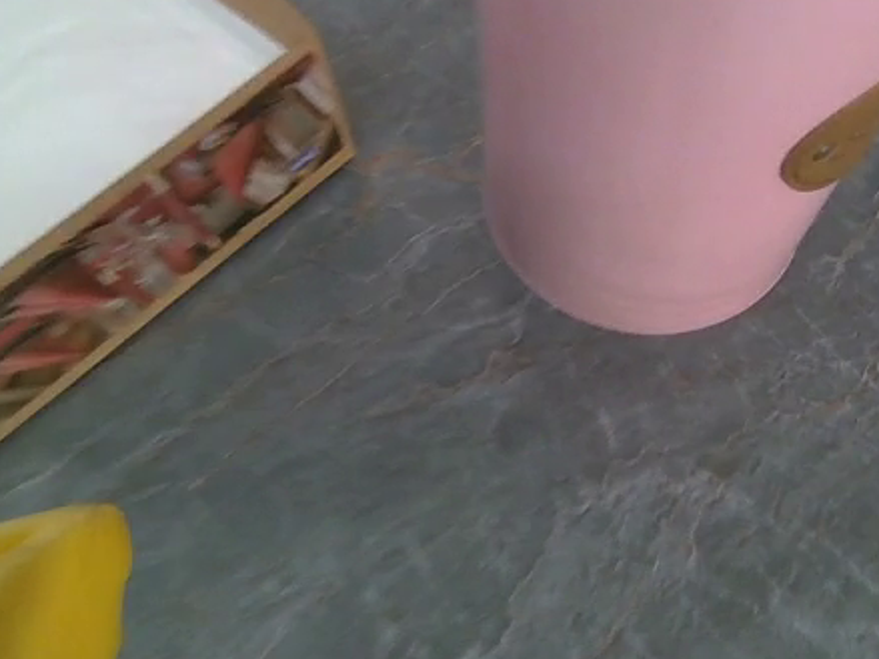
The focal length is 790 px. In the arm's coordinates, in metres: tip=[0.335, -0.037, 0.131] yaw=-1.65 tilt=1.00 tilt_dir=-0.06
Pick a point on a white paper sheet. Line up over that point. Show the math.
White paper sheet: at (47, 53)
Going straight down, the gripper lands at: (541, 638)
Gap right in the picture ~ -0.157 m
Gap up in the picture ~ 0.168 m
Picture right, in the arm's axes = (cos(yaw), sin(yaw)) = (cos(-1.65), sin(-1.65)) = (-0.079, -0.997)
Picture up, in the arm's axes = (-sin(yaw), cos(yaw)) = (0.997, -0.079)
Move = gap right * picture right + gap up * picture up = -0.157 * (-0.079, -0.997) + 0.168 * (0.997, -0.079) = (0.180, 0.143) m
Target = tip + move = (0.335, -0.037) + (0.180, 0.143) = (0.515, 0.106) m
Length of the move = sqrt(0.180**2 + 0.143**2) = 0.230 m
Lined up before moving (within 0.02 m)? 0.230 >= 0.02, so no
